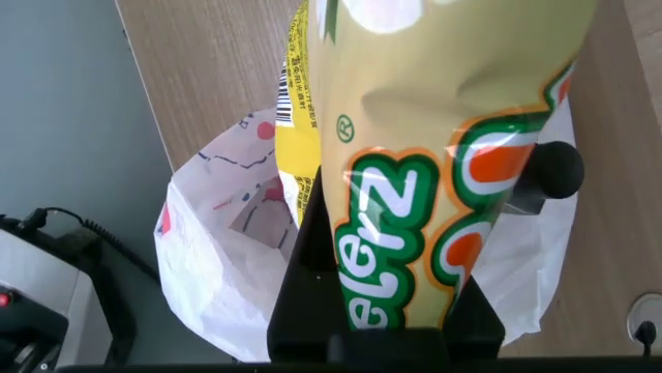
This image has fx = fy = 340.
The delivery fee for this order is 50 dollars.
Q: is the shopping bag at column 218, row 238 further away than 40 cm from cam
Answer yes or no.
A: no
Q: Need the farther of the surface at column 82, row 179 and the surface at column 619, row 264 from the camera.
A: The surface at column 82, row 179 is the farther one.
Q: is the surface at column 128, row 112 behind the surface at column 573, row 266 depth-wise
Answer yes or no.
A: yes
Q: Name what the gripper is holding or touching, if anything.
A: a tan snack package
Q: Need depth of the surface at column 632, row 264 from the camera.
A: The depth is 31.7 cm.
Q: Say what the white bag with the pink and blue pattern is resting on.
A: a wooden surface
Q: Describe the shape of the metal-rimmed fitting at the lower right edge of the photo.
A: round
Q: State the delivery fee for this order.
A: The delivery fee is 50 dollars.
